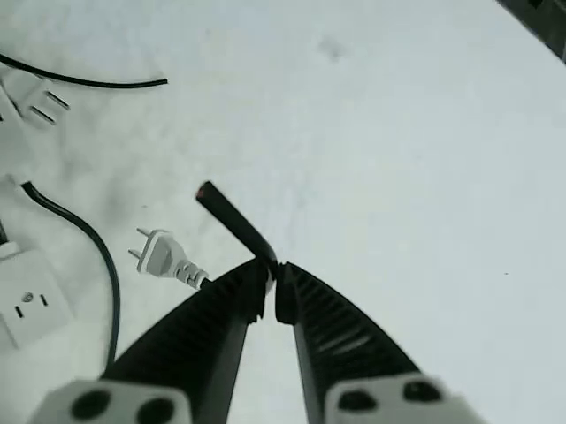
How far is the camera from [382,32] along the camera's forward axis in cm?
35.7

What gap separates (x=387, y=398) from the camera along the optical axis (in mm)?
74

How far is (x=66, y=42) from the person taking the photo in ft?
0.809

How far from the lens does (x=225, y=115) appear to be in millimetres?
286

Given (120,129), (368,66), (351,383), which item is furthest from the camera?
(368,66)

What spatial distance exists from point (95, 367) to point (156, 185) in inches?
4.53

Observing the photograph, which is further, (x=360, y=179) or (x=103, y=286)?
(x=360, y=179)

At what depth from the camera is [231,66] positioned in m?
0.292

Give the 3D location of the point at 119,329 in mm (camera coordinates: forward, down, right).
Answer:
(243, 71, -104)

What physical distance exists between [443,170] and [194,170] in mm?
233

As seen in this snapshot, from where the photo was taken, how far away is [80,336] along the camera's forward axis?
0.234m

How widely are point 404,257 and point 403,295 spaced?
1.27 inches

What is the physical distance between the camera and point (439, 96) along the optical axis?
0.380 m

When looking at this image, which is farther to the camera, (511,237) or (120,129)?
(511,237)

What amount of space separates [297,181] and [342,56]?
0.118 metres

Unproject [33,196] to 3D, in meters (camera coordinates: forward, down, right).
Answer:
(0.228, -0.009, -0.147)

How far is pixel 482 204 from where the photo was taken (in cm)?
39.3
